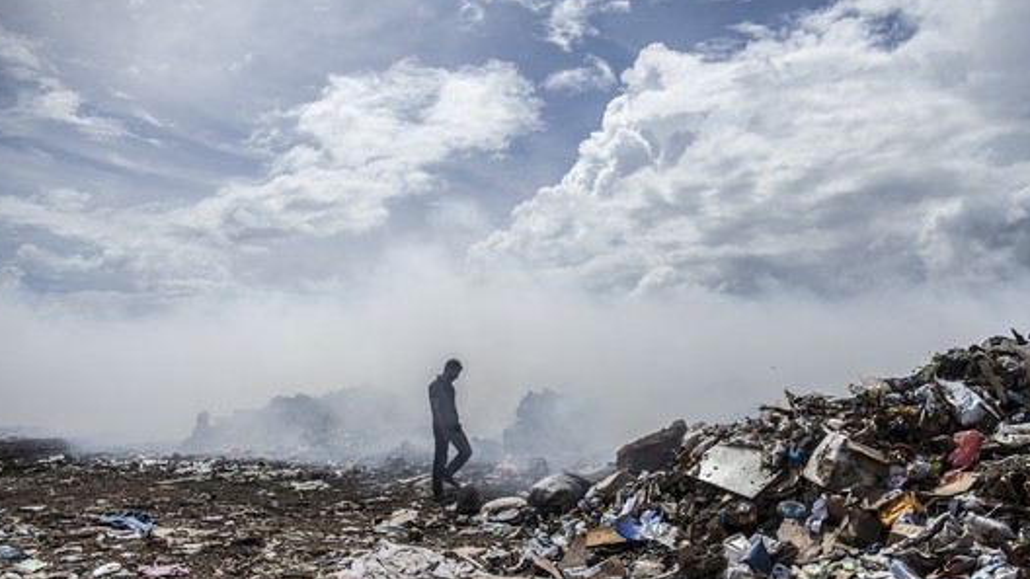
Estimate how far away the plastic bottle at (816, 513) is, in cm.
609.4
